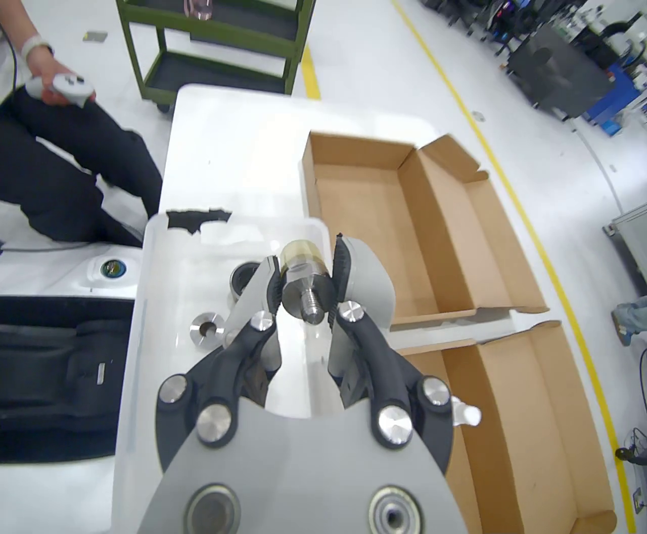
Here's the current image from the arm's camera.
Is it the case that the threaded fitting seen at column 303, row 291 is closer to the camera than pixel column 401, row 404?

no

